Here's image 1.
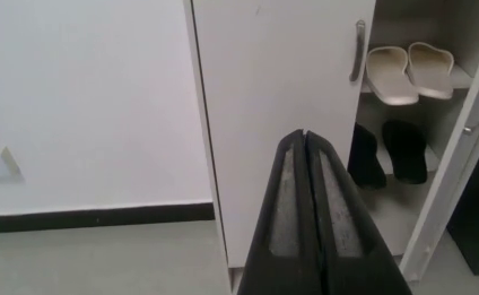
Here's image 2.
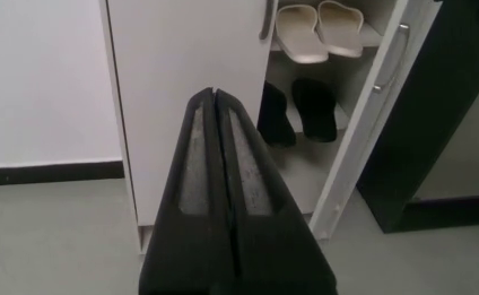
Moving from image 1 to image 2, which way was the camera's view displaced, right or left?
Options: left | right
right

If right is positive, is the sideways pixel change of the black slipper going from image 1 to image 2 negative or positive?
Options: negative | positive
negative

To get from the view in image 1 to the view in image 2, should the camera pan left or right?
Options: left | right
right

